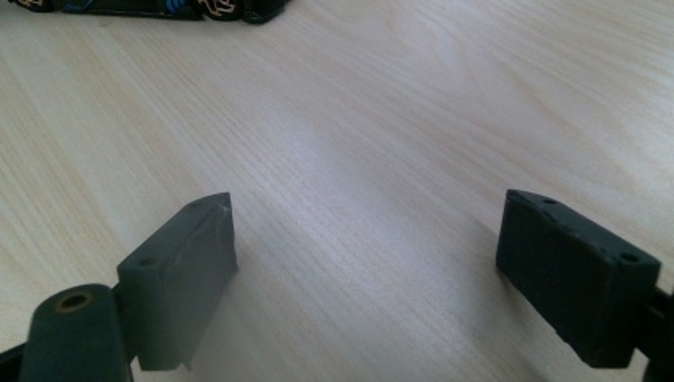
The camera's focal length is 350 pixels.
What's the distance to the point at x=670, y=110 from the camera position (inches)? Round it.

5 in

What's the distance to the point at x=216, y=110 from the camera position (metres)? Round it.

0.13 m

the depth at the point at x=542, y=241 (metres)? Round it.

0.07 m

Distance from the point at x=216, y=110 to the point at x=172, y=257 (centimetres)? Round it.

8 cm

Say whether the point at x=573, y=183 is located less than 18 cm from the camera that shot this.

Yes

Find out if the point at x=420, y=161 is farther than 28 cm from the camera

No

